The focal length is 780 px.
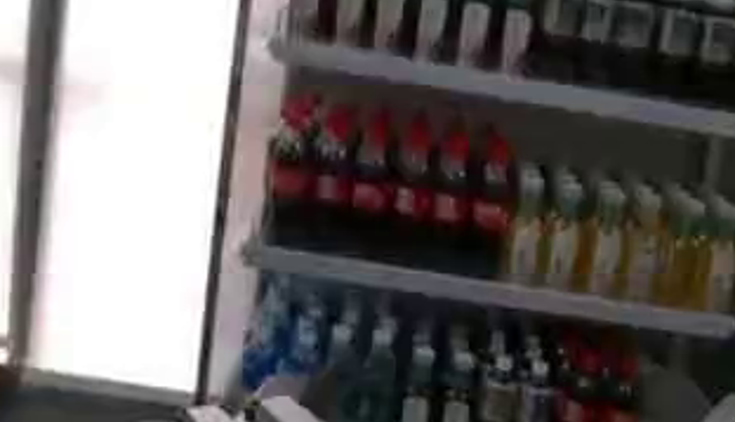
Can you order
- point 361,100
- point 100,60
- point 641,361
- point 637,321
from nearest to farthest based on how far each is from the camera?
point 637,321
point 641,361
point 361,100
point 100,60

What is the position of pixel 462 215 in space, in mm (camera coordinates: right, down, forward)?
(169, 8, 1349)

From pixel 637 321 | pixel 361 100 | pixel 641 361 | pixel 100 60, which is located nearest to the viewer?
pixel 637 321

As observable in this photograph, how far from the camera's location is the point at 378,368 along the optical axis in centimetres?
139.5

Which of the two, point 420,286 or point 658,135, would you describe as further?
point 658,135

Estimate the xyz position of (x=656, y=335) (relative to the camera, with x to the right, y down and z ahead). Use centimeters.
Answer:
(59.6, 25.8, 155.4)

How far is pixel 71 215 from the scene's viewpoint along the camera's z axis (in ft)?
6.747

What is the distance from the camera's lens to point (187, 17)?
193.5 cm

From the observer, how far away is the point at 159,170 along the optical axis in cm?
201.3

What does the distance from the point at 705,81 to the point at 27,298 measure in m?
1.701

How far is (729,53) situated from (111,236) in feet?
5.002

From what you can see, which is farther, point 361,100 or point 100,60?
point 100,60

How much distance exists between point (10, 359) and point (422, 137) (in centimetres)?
135.1

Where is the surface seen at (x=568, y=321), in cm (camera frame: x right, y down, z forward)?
(40.8, 22.3, 153.8)

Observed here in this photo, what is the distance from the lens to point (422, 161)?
4.438ft

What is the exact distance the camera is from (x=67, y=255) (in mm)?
2078

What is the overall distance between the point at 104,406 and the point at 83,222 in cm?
49.1

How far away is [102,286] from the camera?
6.843 feet

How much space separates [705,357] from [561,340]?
0.284 m

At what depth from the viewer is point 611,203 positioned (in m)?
1.346

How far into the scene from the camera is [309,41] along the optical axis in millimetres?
1347

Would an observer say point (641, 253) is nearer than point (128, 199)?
Yes

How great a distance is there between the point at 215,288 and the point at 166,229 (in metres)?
0.789
